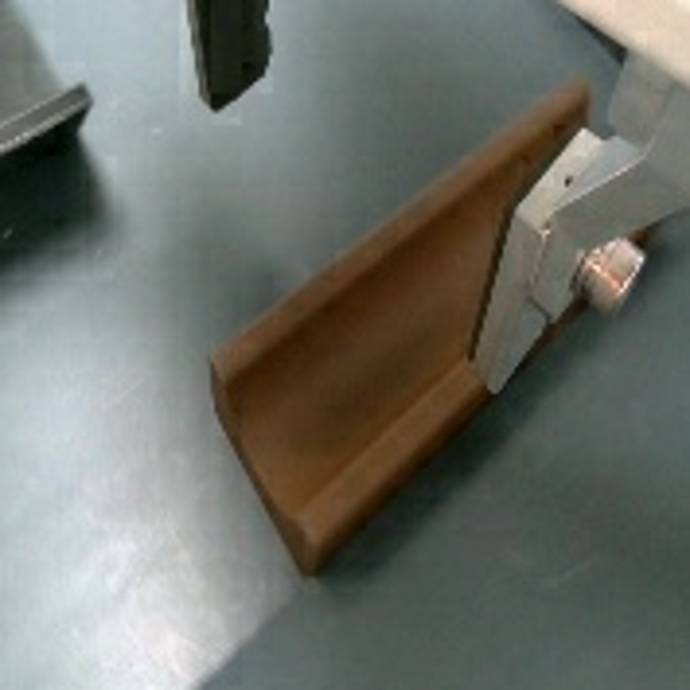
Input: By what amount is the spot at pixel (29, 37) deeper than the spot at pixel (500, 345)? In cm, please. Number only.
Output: 8.6
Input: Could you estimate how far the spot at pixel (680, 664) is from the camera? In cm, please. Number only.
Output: 10.8
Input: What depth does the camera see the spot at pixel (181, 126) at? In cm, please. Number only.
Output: 22.1
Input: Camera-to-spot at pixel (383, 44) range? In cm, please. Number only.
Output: 24.9
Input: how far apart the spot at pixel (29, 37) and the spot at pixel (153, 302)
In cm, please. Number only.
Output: 10.0
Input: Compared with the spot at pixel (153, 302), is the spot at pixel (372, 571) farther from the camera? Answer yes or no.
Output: no
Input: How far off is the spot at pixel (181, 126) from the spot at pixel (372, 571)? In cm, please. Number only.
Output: 14.2
